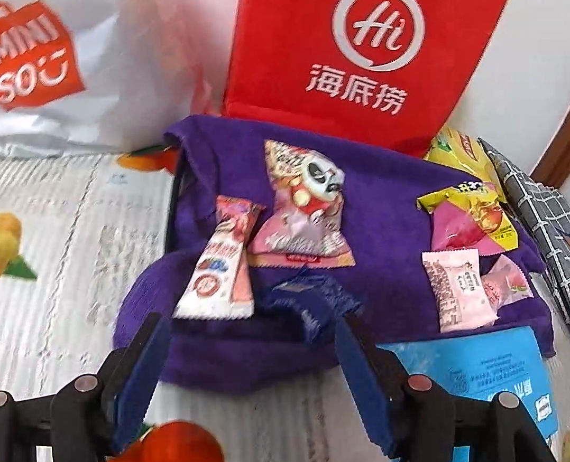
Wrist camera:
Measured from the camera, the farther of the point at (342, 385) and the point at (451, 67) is the point at (451, 67).
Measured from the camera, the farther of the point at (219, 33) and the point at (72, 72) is the point at (219, 33).
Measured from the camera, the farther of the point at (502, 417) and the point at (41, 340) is the point at (41, 340).
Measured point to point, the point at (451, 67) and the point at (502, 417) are 30 cm apart.
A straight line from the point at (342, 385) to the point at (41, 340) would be 17 cm long.
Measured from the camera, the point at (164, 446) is 13 cm away.
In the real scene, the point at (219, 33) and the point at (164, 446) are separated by 38 cm, point to point.
